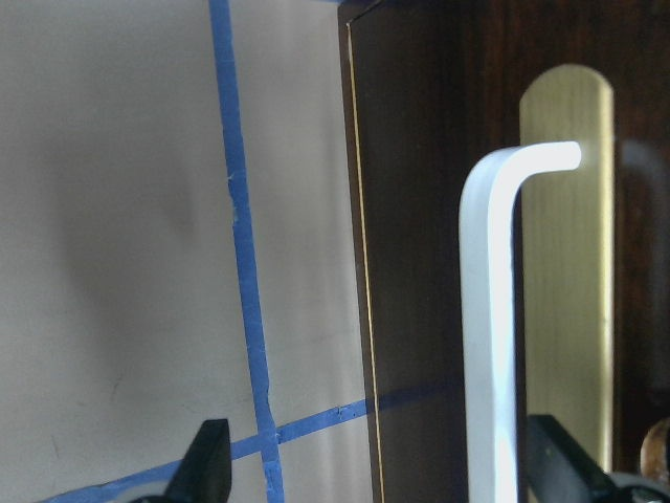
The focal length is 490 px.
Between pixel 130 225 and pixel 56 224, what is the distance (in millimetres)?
32

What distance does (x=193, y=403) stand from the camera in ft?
0.880

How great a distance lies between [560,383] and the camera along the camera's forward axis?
0.156 meters

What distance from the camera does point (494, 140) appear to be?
17.7cm

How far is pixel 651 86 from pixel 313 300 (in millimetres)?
203

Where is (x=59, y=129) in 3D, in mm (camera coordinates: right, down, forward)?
(-129, -55, 221)

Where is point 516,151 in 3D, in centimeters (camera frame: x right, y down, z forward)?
(4.9, -2.8, 13.8)

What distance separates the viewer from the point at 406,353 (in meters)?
0.259

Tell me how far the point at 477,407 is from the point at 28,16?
0.783 feet

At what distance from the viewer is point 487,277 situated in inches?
5.45

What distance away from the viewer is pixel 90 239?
0.234 metres

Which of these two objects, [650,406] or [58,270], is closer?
[650,406]

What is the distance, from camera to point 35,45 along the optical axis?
21.2 centimetres

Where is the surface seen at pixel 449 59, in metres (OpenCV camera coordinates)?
(0.042, -0.075, 0.193)

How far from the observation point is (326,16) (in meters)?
0.268

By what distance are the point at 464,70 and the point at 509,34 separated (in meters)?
0.024

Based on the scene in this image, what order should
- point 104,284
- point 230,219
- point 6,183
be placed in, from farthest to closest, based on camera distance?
1. point 230,219
2. point 104,284
3. point 6,183

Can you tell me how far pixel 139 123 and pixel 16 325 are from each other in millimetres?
110

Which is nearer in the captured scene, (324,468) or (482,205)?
(482,205)

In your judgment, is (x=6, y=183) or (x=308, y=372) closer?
(x=6, y=183)

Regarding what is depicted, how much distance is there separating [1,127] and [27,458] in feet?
0.512

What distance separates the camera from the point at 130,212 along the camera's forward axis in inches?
9.44

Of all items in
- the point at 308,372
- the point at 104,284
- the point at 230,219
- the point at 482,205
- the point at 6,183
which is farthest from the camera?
the point at 308,372
